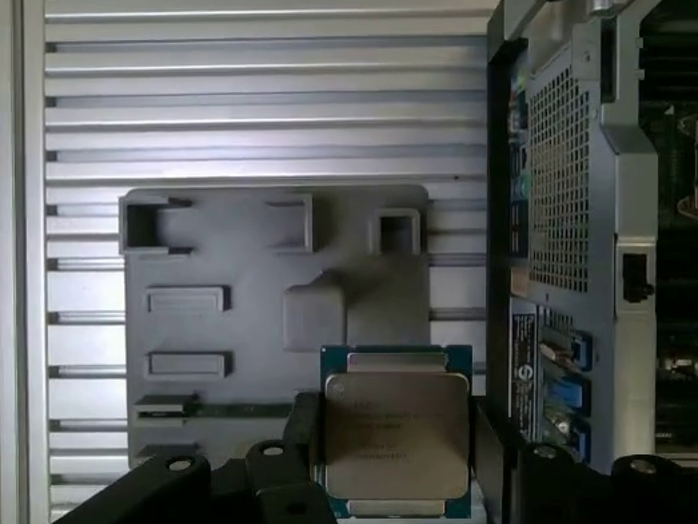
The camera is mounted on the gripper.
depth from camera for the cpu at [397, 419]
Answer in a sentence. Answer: It's 147 millimeters away.
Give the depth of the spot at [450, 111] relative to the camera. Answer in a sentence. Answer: It's roughly 371 millimeters from the lens.
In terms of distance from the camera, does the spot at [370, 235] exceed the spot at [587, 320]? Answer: Yes
